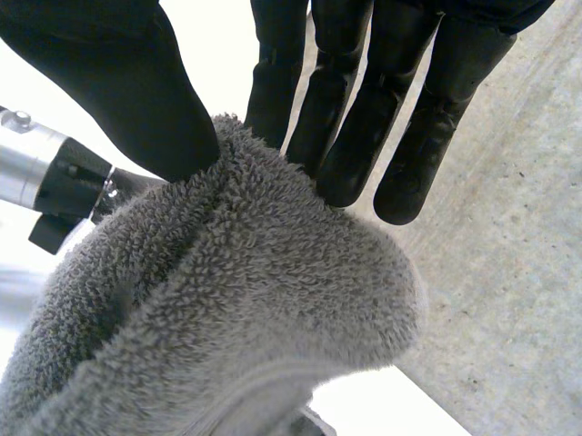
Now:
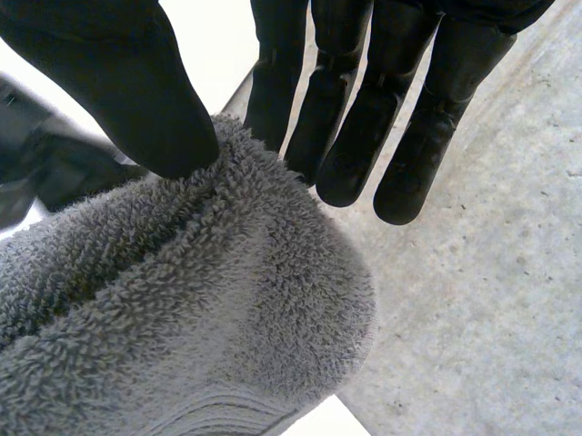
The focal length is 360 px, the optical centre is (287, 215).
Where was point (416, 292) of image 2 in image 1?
[479, 266]
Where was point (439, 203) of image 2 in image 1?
[494, 174]
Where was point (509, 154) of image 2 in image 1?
[568, 113]
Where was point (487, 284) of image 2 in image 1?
[557, 252]
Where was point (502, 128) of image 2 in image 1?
[557, 86]
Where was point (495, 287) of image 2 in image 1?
[566, 254]
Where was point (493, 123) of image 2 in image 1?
[546, 82]
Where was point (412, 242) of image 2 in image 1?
[469, 216]
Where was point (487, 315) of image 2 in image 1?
[560, 284]
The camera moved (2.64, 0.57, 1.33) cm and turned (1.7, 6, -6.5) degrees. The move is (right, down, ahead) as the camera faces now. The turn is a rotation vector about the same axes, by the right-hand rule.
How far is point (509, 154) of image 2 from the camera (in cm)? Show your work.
Same point in image 1: (568, 113)
Lens distortion: small
Corrected for the turn = (568, 113) rotated by (-1.7, -6, 6.5) degrees = (518, 159)
Disparity in x = 518 - 509 = 9 px, too small to triangulate
Depth ~ 63.4 cm
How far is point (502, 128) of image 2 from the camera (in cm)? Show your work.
Same point in image 1: (557, 86)
Lens distortion: small
Corrected for the turn = (557, 86) rotated by (-1.7, -6, 6.5) degrees = (511, 133)
Disparity in x = 511 - 502 = 9 px, too small to triangulate
Depth ~ 64.9 cm
